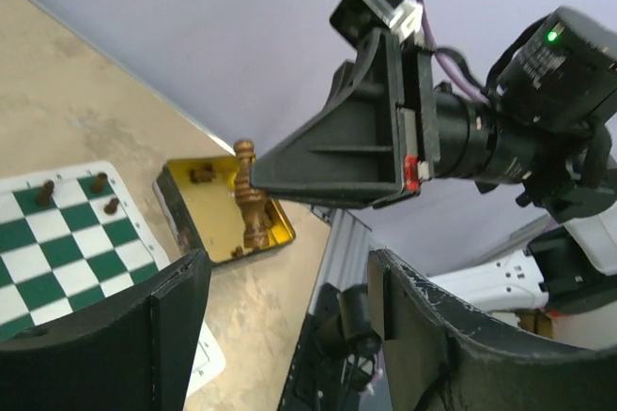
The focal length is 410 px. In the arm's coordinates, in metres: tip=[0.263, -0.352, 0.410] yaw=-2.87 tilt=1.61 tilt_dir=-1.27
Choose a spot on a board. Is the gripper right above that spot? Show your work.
Board: pixel (67, 255)
Going straight down, the gripper lands: below the image
Error right in the image ≈ -0.083 m
Error up in the image ≈ 0.194 m
Image right, in the arm's axes = (cos(yaw), sin(yaw)) = (cos(-2.87), sin(-2.87)) = (-0.963, -0.268)
Image up, in the arm's axes = (-sin(yaw), cos(yaw)) = (0.268, -0.963)
Move = error right × image right + error up × image up = -0.083 × (-0.963, -0.268) + 0.194 × (0.268, -0.963) = (0.132, -0.165) m
New position = tip + move = (0.263, -0.352) + (0.132, -0.165) = (0.395, -0.517) m
Length of the move = √(0.132² + (-0.165)²) = 0.211 m
Lined up (within 0.02 m)? 0.211 ≥ 0.02, so no
